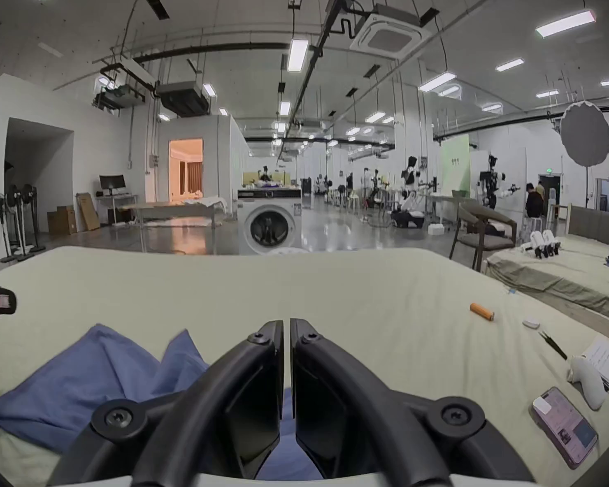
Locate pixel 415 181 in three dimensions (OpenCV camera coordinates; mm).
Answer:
(2421, -1286, 4575)

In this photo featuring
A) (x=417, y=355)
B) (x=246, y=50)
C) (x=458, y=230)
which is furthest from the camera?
(x=246, y=50)

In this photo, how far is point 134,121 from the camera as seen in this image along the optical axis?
4901 millimetres

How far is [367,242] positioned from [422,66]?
6.96 m

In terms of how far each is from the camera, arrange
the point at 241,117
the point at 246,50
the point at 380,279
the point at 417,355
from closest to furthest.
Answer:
the point at 417,355 < the point at 380,279 < the point at 246,50 < the point at 241,117

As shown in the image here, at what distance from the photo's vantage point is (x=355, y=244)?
3.60 m

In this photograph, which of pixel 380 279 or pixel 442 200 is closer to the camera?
pixel 380 279

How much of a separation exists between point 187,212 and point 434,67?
354.86 inches

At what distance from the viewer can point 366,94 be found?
22.953ft

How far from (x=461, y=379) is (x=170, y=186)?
7.70 meters

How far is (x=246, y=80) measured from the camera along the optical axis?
7.42 metres

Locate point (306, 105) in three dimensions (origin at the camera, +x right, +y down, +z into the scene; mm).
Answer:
(142, -5391, 8102)

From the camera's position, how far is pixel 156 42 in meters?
3.85

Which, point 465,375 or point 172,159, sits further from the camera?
point 172,159

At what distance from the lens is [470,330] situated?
424 mm

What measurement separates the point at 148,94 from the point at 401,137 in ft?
25.94

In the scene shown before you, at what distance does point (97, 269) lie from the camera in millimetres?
673

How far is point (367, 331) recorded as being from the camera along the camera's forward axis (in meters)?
0.47

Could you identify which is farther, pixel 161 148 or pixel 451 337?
pixel 161 148

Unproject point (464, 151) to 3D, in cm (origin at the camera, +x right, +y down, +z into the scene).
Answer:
(363.5, -194.7, 419.9)

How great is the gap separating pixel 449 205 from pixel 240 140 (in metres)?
6.93

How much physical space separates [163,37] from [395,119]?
7545mm

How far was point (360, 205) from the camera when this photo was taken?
8.22m
